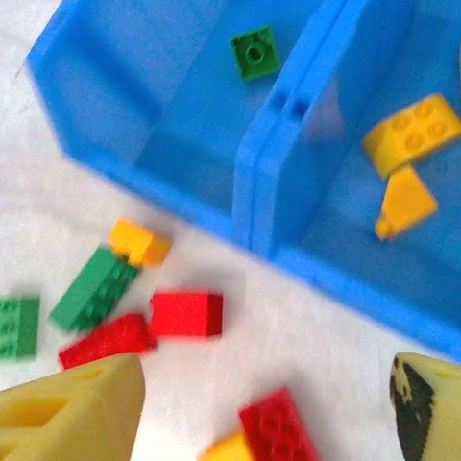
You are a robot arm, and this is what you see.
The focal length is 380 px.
### Is the green brick at [90, 298] over 90mm across?
[A] No [B] Yes
A

### To bring the green lego at [255, 53] to the green brick at [90, 298], should the robot move it toward the left or the right side of the image?
[A] left [B] right
A

### Is the green lego at [255, 53] too wide to fit between gripper fingers that open to 20mm?
[A] Yes [B] No
A

### If the robot picked up the green lego at [255, 53], which way would it have to carry it in the image to reach the green brick at [90, 298], down or up?
[A] down [B] up
A

